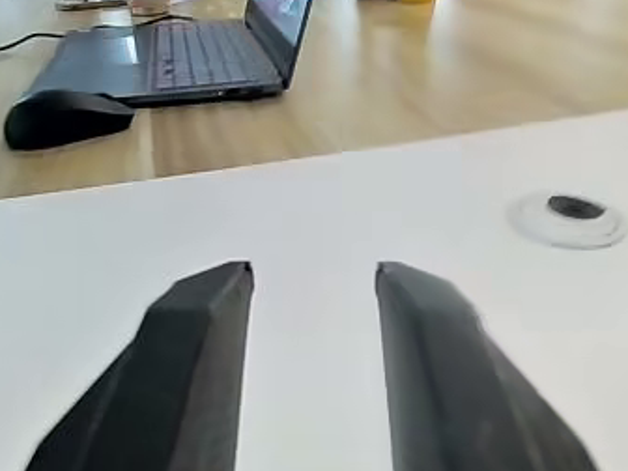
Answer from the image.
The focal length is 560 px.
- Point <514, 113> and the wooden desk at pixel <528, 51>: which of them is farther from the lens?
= wooden desk at pixel <528, 51>
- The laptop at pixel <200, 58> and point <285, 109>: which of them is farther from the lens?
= laptop at pixel <200, 58>
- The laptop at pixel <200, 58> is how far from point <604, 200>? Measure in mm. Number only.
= 415
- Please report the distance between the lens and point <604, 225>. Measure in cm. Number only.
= 30.0
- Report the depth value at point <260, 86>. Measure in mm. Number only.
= 506
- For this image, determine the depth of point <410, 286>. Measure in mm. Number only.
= 84
